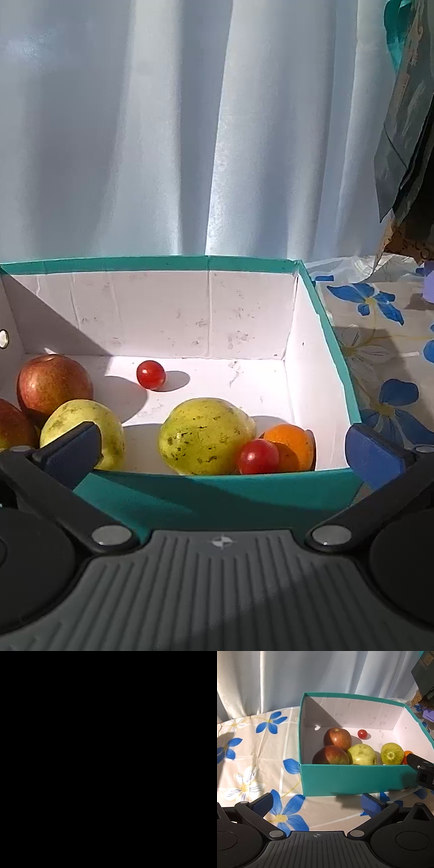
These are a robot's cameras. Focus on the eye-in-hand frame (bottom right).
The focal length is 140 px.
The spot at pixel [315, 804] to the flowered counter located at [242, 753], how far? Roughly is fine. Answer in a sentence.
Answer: The real-world distance between the spot at pixel [315, 804] and the flowered counter located at [242, 753] is approximately 22 cm.
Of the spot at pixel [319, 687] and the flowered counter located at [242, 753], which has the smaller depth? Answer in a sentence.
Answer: Comparing the spot at pixel [319, 687] and the flowered counter located at [242, 753], the smaller distance from the camera belongs to the flowered counter located at [242, 753].
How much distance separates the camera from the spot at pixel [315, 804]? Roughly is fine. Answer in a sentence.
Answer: From the lens, the spot at pixel [315, 804] is about 25 cm away.
